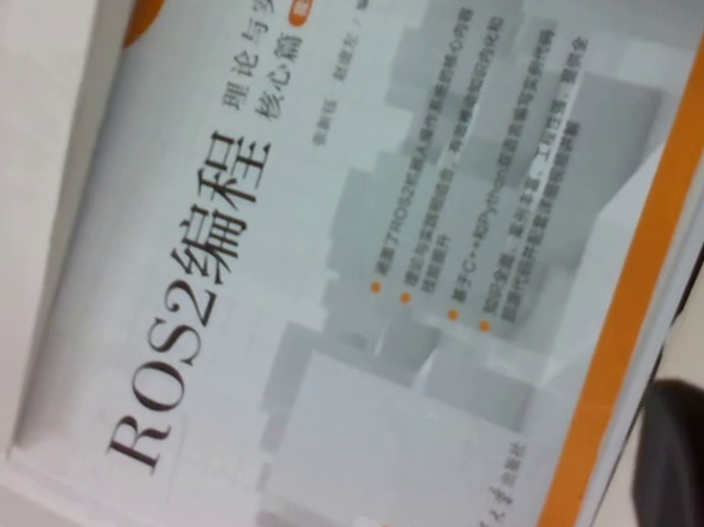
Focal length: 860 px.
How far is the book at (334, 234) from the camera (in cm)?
25.4
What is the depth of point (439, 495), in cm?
22.4
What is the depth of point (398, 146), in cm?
23.6
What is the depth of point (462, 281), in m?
0.23
